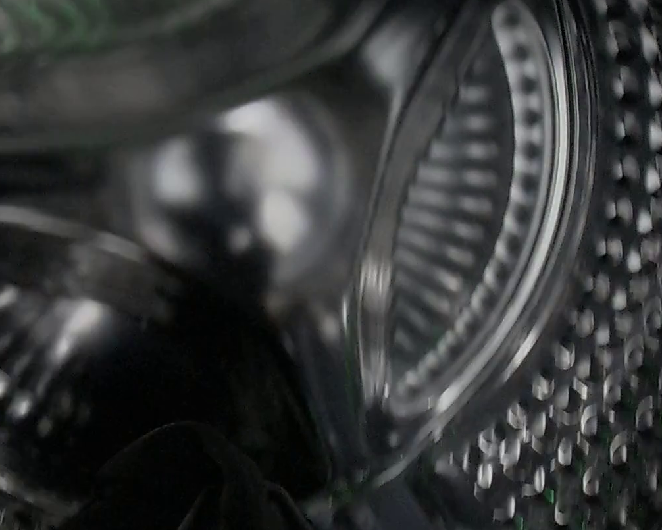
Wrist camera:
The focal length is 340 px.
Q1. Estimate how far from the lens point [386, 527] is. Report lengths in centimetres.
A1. 20.6 cm.

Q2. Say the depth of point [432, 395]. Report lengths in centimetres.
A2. 25.8 cm.

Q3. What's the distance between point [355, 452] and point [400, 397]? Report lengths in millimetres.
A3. 51 mm.

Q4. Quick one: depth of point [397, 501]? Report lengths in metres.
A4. 0.232 m.

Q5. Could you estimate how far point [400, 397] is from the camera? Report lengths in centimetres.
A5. 24.4 cm.

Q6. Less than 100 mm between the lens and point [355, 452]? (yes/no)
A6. No.

